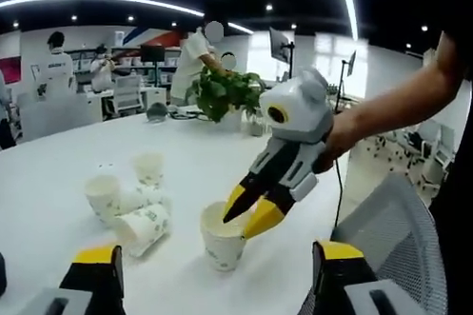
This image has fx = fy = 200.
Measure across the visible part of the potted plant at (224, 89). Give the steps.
Real size ≈ 23.9 cm
Edges: (220, 121), (227, 71)
Size in the image = sqrt((227 - 220)^2 + (121 - 71)^2) = 50 px
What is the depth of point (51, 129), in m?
0.830
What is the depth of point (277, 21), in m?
4.583
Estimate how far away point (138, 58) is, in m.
5.120
